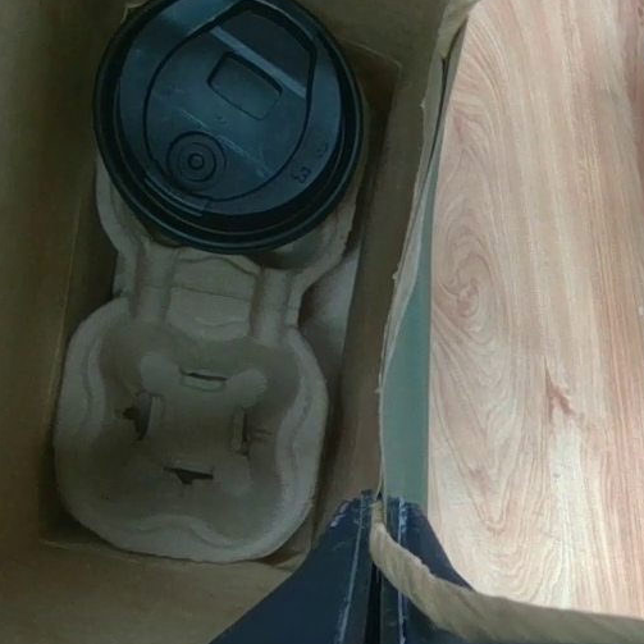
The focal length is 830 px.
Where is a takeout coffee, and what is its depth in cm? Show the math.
Location: (228, 117)
Opposite edges: (94, 117), (361, 117)
Size in the image = 361 − 94 = 267 px
True size ≈ 8.4 cm
Distance from the camera = focal length × true size / size in the image = 830 × 8.4 / 267 = 26.1 cm
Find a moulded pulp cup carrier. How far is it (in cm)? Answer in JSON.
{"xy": [188, 419], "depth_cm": 32.3}
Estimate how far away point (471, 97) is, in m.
0.39
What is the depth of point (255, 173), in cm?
26.4
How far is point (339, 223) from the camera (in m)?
0.31
